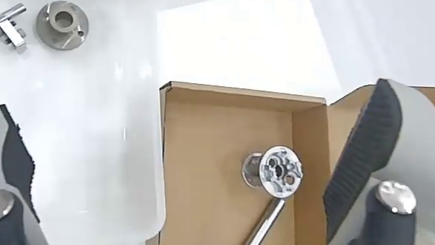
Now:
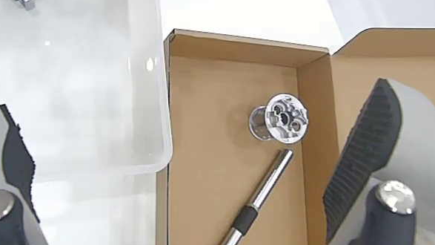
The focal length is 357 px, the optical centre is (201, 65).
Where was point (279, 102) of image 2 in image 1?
[274, 155]
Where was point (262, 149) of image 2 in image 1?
[255, 197]
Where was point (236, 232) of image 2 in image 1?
out of view
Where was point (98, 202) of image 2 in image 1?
out of view
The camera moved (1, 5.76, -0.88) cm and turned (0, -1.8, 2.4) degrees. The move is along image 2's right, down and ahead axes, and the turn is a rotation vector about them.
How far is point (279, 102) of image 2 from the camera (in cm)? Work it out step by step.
In image 1: (274, 155)
Lens distortion: small
Without the rotation = (274, 155) rotated by (0, 1.8, -2.4) degrees = (290, 152)
Parallax in y = 152 - 102 = 50 px
Pixels from centre = 152 - 65 = 87 px
Depth = (focal length * move down - pixels from centre * move ahead) / parallax = (357 * 5.76 - 87 * (-0.88)) / 50 = (2056.32 - (-76.56)) / 50 = 2132.88 / 50 = 42.7 cm
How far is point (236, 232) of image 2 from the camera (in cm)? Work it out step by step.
In image 1: out of view, so can't triangulate
Depth by eye: about 41.1 cm
